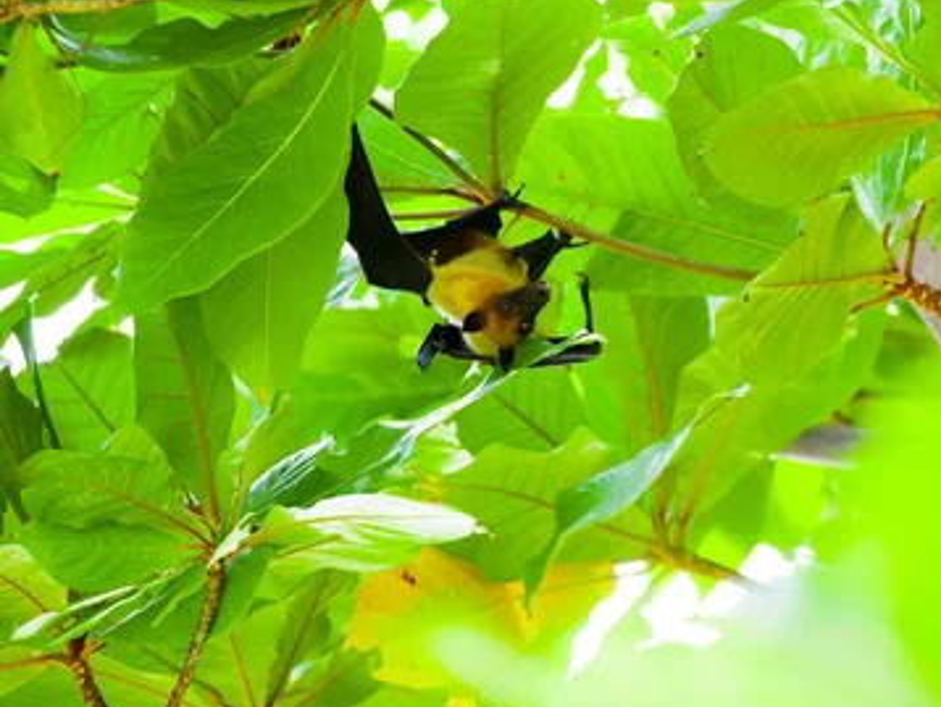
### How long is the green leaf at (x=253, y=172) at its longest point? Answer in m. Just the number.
0.30

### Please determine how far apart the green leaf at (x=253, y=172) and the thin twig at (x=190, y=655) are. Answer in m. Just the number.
0.41

